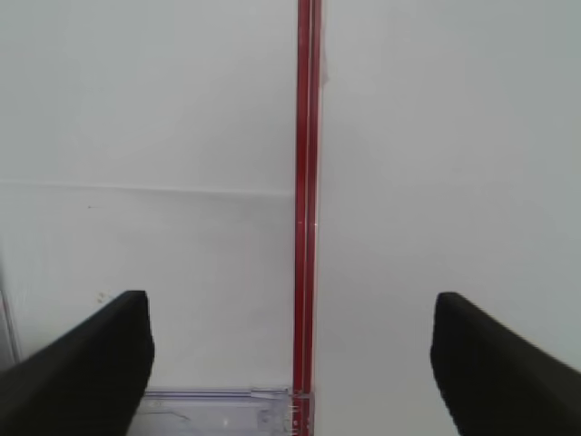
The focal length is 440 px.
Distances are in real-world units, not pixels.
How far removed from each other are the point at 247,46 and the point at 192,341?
0.519ft

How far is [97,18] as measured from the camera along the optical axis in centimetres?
19.8

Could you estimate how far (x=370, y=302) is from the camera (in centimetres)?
24.1

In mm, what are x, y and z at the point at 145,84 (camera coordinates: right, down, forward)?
(-68, -56, 206)

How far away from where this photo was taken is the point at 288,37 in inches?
7.92

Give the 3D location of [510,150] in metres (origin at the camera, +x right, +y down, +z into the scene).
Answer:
(0.106, -0.026, 0.218)

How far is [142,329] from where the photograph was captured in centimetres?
11.2

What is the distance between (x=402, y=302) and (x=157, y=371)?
0.142 meters

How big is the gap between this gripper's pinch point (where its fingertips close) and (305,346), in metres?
0.137

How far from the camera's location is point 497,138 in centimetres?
21.6

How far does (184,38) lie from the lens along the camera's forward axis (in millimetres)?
201

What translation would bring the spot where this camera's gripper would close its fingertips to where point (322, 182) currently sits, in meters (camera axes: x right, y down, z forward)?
(0.015, -0.044, 0.102)

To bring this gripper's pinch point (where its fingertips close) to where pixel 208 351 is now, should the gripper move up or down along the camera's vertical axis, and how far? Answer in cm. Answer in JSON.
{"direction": "down", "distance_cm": 4.9}

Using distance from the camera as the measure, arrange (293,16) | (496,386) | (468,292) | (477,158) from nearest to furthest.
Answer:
1. (496,386)
2. (293,16)
3. (477,158)
4. (468,292)

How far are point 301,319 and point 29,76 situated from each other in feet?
0.586

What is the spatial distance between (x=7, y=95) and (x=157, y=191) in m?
0.079

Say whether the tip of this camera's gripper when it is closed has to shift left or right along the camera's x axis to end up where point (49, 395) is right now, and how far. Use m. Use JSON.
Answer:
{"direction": "left", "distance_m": 0.040}

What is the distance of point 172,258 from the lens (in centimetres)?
23.2

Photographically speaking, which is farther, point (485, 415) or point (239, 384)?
point (239, 384)

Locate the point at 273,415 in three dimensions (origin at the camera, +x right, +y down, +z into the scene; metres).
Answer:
(-0.011, 0.124, 0.261)

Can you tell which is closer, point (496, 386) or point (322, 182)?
point (496, 386)

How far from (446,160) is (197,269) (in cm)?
13.8

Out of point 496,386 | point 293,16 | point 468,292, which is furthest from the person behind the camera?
point 468,292

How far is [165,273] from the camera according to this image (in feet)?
0.768

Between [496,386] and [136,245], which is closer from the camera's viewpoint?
[496,386]

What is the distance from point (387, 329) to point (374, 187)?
0.082m

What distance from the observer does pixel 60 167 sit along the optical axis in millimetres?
217
